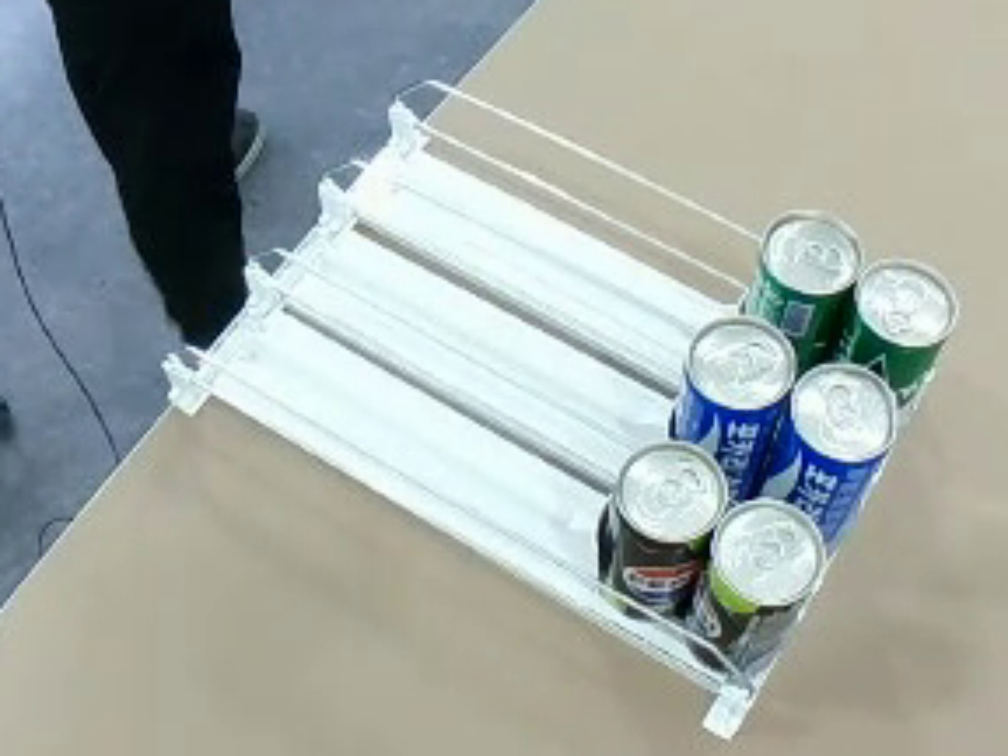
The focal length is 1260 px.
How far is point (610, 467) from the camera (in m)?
0.708
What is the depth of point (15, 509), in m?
1.681
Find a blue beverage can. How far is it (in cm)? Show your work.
Position in the image: (736, 358)
Edges: (710, 458), (757, 318)
Apparent size = sqrt((757 - 710)**2 + (458 - 318)**2) = 148 px
Real size ~ 7.1 cm
Depth = focal length * real size / apparent size = 1260 * 7.1 / 148 = 60.4 cm
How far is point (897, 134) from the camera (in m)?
0.822
